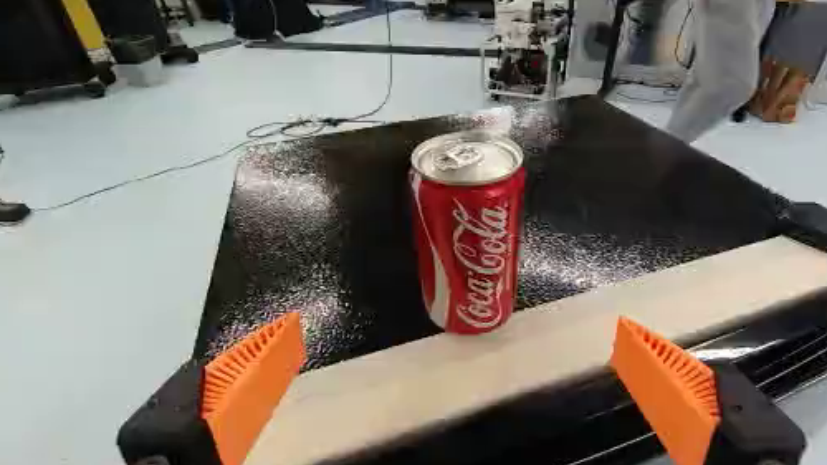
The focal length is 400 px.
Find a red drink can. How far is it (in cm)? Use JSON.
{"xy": [468, 174], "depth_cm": 18.1}
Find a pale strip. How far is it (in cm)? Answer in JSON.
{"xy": [348, 409], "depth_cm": 20.2}
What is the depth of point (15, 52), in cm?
283.7
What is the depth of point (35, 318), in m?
1.279
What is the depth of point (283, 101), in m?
2.951
